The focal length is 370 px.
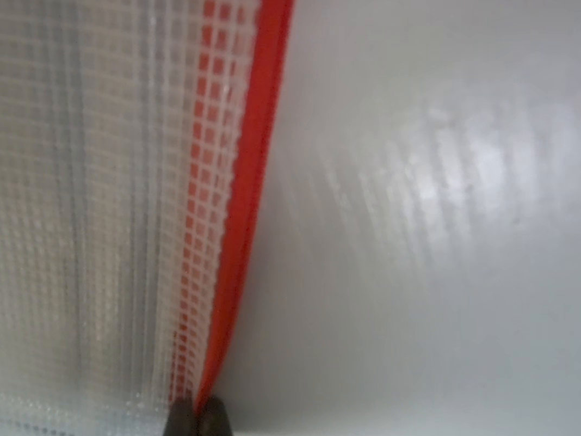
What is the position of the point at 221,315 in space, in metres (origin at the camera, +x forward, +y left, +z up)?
(0.077, 0.015, -0.019)

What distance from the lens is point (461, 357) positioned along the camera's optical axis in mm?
81

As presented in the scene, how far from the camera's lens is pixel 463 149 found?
6.1 cm

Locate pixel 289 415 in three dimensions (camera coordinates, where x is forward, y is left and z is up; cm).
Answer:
(9.4, 0.1, -4.6)

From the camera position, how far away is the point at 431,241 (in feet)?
0.22

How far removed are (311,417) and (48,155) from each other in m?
0.08

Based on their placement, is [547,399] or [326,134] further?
[547,399]

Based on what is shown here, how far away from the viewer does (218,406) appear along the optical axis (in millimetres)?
87

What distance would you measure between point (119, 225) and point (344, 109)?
47 mm

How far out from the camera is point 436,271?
2.81 inches

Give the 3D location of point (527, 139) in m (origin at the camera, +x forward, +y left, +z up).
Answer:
(0.061, -0.031, 0.010)

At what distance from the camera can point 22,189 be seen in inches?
2.48

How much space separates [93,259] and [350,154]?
0.06 m

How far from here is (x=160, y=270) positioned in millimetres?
75

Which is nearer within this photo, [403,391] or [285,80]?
[285,80]

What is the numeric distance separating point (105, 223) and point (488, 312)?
0.07m

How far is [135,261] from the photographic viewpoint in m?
0.07

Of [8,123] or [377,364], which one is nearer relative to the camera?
[8,123]

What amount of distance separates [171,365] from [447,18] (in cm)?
8.2

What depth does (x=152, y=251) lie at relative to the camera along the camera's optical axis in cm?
7.3

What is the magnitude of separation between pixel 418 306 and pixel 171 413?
0.192ft
